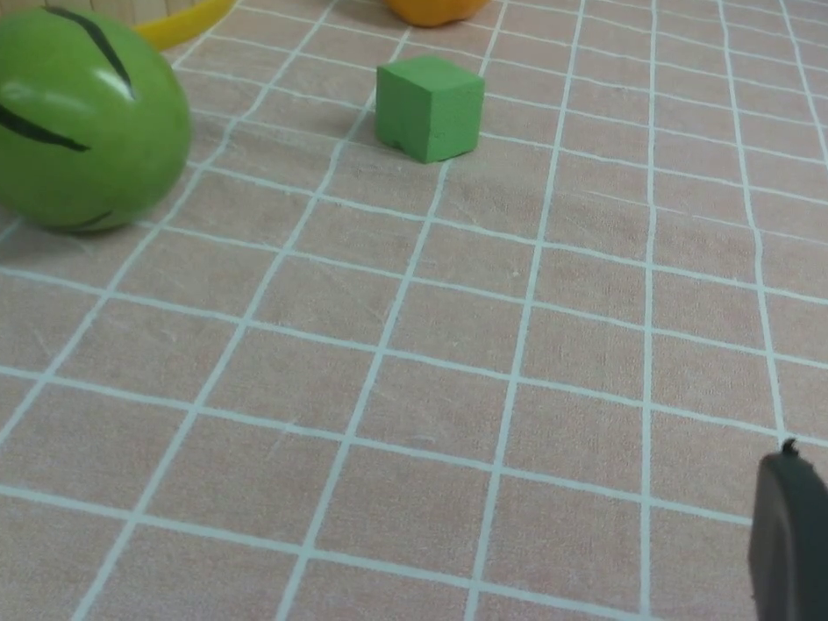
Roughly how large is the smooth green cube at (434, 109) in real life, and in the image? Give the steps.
Physical size ~ 4.8 cm
Edges: (374, 107), (482, 112)
Size in pixels = sqrt((482 - 374)**2 + (112 - 107)**2) = 108 px
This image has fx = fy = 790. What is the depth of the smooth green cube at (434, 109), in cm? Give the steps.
Depth = focal length * physical size / size in pixels = 790 * 4.8 / 108 = 35.1 cm
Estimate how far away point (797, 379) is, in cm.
28.8
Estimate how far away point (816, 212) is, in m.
0.372
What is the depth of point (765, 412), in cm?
27.4
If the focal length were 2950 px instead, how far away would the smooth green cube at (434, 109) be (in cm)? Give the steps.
Depth = focal length * physical size / size in pixels = 2950 * 4.8 / 108 = 131.1 cm
